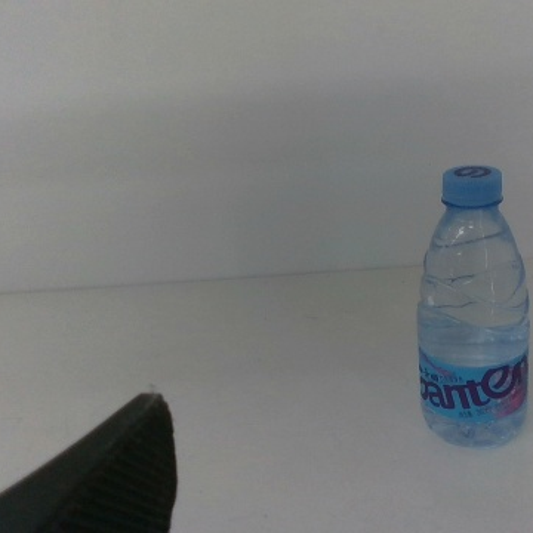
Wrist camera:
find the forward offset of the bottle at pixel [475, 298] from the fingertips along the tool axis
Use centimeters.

approximately 23.9 cm

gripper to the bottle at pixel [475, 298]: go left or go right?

right

